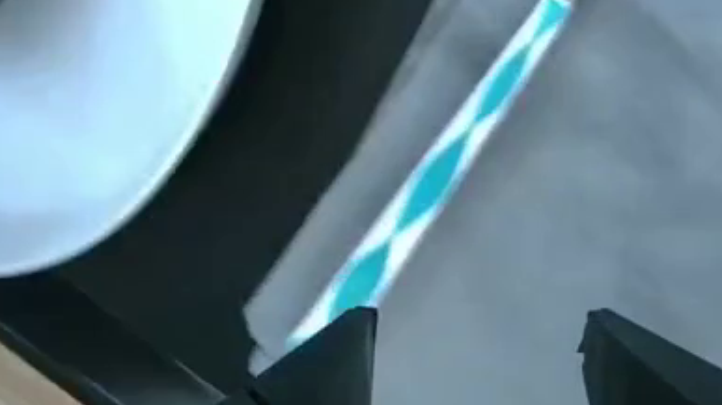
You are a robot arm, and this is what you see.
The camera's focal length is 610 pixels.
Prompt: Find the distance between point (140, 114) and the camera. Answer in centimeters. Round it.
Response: 20

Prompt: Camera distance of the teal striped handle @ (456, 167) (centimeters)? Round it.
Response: 16

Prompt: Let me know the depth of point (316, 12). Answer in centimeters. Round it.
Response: 17

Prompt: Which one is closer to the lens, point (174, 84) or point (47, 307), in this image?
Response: point (174, 84)

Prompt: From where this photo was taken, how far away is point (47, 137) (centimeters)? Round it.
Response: 21

